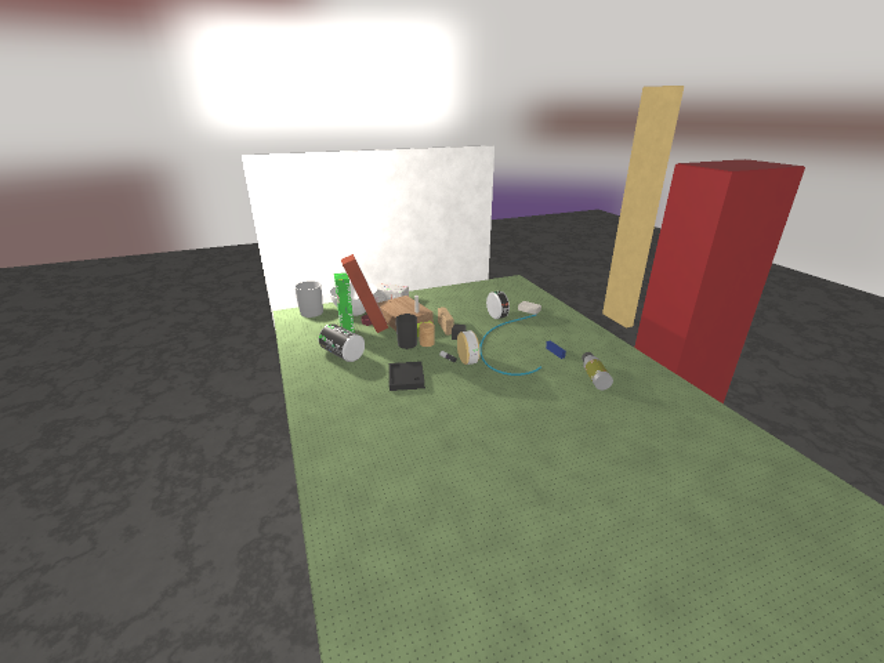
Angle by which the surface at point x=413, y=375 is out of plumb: 89 deg
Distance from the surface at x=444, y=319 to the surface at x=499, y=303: 18.1 cm
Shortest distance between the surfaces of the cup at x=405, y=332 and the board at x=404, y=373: 9.5 cm
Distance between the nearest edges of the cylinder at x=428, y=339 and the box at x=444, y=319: 5.3 cm
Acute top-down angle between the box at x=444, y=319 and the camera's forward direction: 15 deg
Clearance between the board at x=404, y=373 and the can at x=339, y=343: 9.2 cm
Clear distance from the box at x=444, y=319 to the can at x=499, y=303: 14.1 cm
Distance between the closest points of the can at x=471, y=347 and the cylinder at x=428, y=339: 8.4 cm
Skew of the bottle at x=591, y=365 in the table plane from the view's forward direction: 2 deg
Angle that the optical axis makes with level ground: 27 deg
